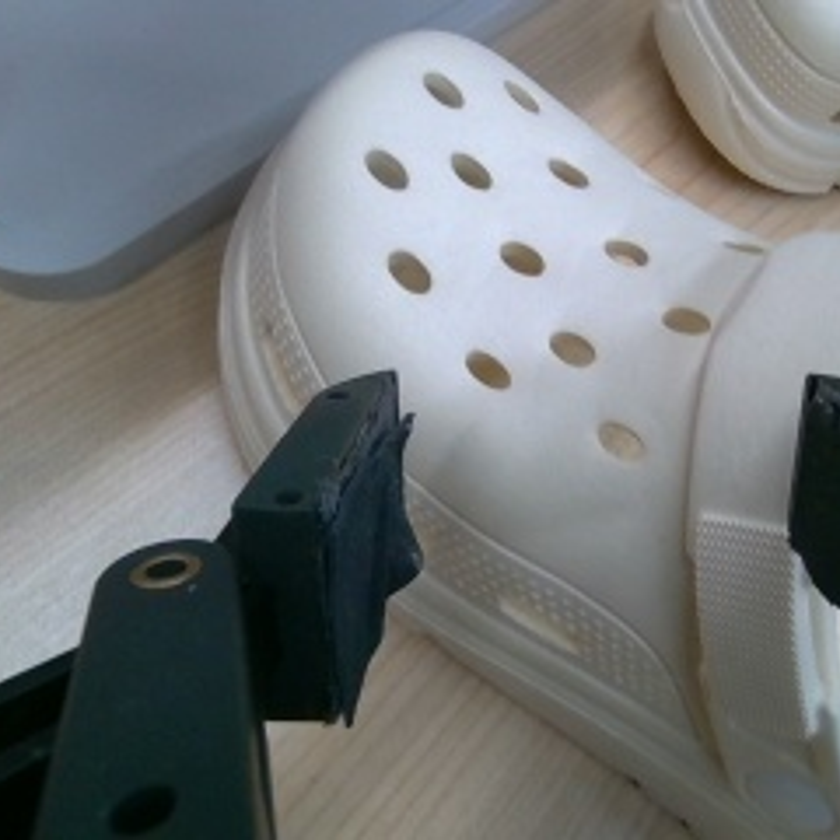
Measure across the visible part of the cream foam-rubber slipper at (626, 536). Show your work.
Physical span ≈ 11.3 cm
Opposite edges: (552, 721), (749, 234)
Span in pixels = √((749 - 552)² + (721 - 234)²) = 525 px
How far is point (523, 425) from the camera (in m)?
0.14
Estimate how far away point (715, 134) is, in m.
0.26
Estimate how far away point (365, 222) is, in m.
0.15
